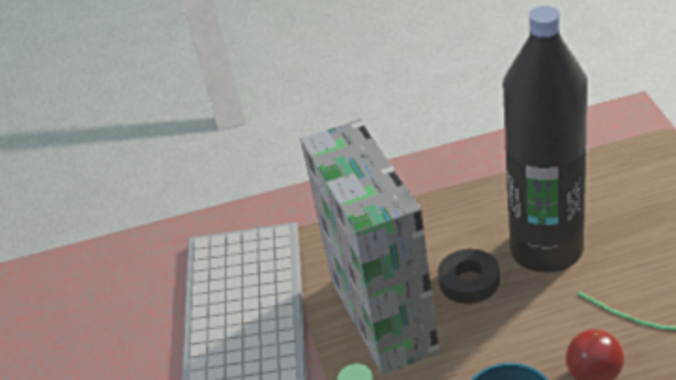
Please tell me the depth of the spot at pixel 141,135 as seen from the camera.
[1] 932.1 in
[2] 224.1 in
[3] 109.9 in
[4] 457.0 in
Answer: 3
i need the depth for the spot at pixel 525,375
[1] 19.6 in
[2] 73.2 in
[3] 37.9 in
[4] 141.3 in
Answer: 3
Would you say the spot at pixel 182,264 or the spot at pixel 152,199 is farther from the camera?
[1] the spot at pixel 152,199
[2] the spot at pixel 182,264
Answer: 1
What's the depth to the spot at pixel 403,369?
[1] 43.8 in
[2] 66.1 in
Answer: 1
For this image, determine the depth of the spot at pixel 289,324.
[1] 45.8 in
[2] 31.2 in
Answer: 1
